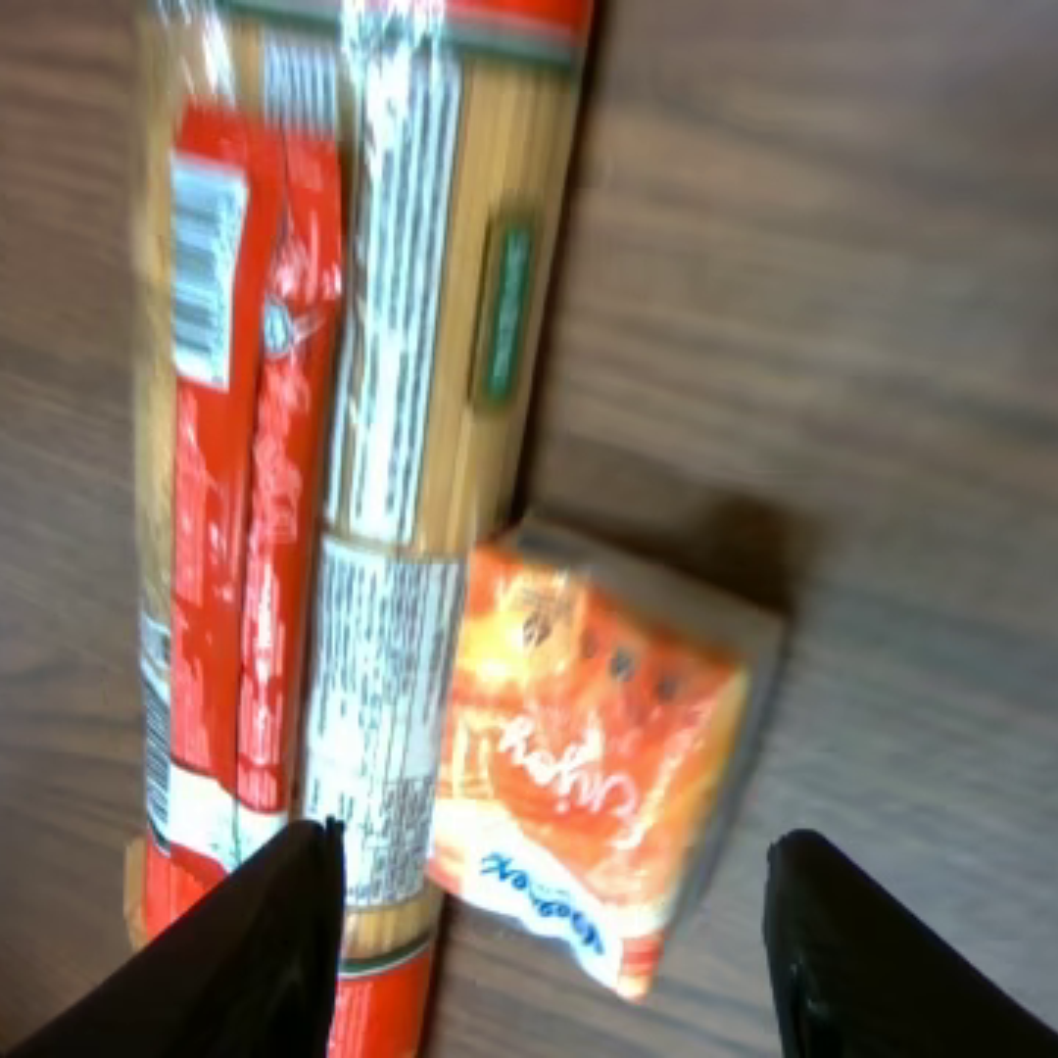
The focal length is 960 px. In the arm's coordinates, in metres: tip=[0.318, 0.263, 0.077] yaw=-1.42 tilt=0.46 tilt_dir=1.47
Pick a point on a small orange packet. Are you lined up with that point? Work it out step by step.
Small orange packet: pixel (612, 662)
Where the gripper would land: (739, 635)
Offset right in the image ≈ -0.019 m
Offset up in the image ≈ -0.006 m
Image right, in the arm's axes = (cos(yaw), sin(yaw)) = (cos(-1.42), sin(-1.42)) = (0.150, -0.989)
Image up, in the arm's axes = (-sin(yaw), cos(yaw)) = (0.989, 0.150)
Move = offset right × image right + offset up × image up = -0.019 × (0.150, -0.989) + (-0.006) × (0.989, 0.150) = (-0.009, 0.018) m
Target = tip + move = (0.318, 0.263) + (-0.009, 0.018) = (0.309, 0.281) m
Distance to move = √((-0.009)² + 0.018²) = 0.02012 m
Lined up (within 0.02 m)? 0.02012 ≥ 0.02, so no
